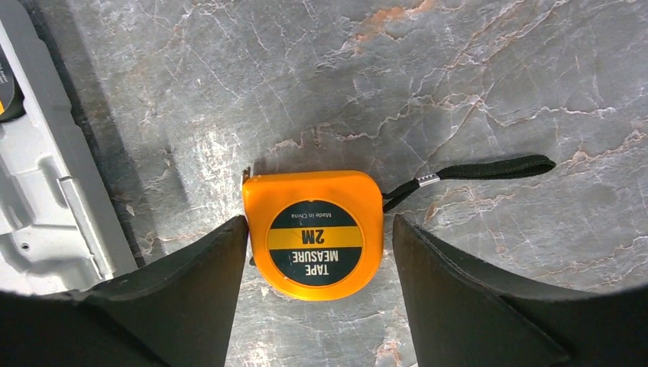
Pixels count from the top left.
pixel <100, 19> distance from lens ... 141 mm
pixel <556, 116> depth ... 143 mm
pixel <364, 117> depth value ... 147 mm
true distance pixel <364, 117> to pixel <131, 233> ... 130 mm
